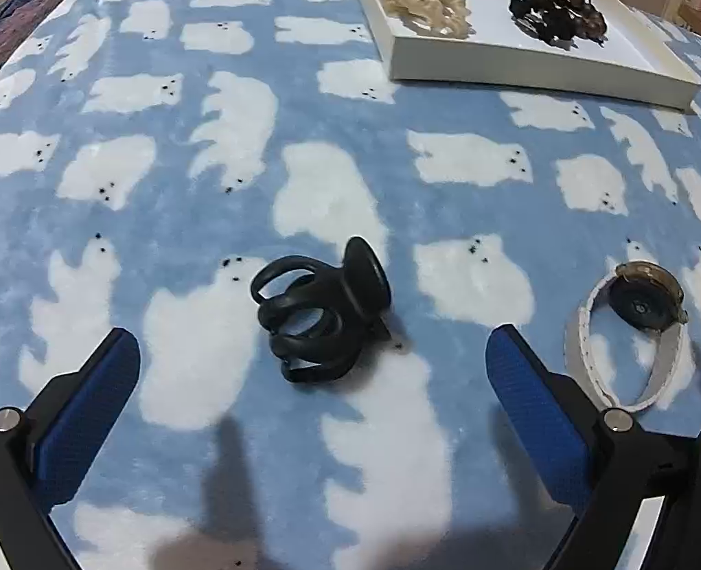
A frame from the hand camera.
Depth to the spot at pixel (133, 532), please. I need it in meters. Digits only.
0.129
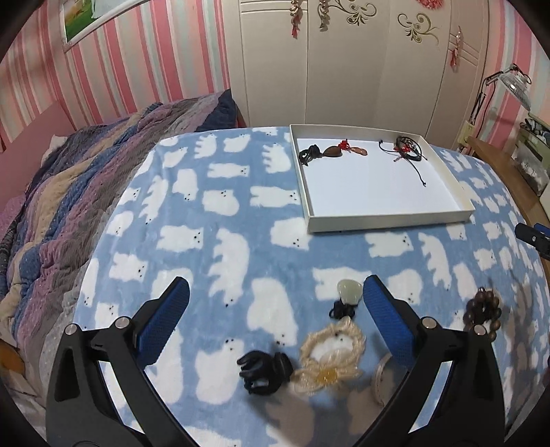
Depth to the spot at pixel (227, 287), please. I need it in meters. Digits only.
0.236
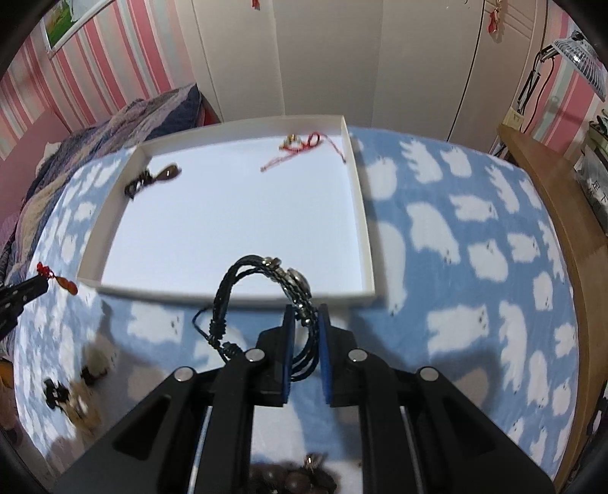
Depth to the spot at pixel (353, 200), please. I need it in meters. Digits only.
0.246
